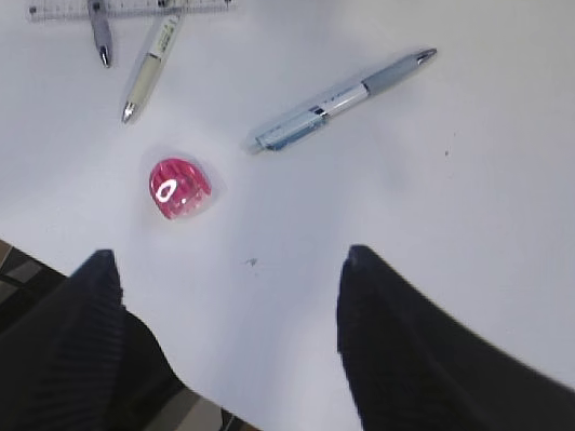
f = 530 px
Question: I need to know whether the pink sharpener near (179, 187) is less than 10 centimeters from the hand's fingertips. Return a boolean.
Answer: False

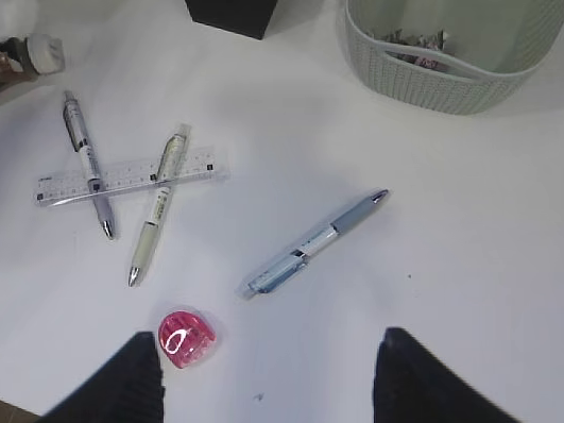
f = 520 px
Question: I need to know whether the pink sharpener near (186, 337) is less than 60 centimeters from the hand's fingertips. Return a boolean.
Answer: True

